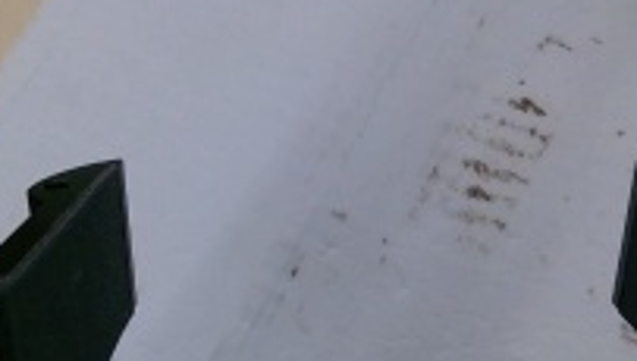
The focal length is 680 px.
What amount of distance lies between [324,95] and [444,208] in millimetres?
78

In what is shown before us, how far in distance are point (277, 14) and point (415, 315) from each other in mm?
164

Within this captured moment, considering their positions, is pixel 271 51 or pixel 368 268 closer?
pixel 368 268

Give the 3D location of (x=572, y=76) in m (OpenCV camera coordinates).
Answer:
(0.111, -0.045, 0.298)

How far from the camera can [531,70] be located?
303 mm

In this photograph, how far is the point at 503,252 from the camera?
279 mm

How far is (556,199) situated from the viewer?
281 mm

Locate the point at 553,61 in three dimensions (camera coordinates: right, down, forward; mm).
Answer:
(104, -53, 302)

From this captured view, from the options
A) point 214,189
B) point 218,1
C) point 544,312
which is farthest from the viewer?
point 218,1

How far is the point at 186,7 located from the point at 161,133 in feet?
0.234

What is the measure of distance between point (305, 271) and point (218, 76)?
109mm

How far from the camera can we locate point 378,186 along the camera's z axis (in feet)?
0.982

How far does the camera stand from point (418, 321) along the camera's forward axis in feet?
0.906

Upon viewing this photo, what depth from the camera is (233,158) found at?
1.047ft

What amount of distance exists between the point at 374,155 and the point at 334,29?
0.230ft

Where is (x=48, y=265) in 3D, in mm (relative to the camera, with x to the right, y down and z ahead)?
(-32, 10, 80)

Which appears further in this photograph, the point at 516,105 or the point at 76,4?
the point at 76,4

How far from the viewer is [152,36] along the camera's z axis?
1.159 ft

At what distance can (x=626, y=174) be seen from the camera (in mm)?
279

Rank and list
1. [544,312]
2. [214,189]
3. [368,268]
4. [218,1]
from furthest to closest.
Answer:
[218,1], [214,189], [368,268], [544,312]

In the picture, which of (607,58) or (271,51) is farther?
(271,51)

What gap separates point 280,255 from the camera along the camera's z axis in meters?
0.298

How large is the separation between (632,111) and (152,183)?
21.7cm
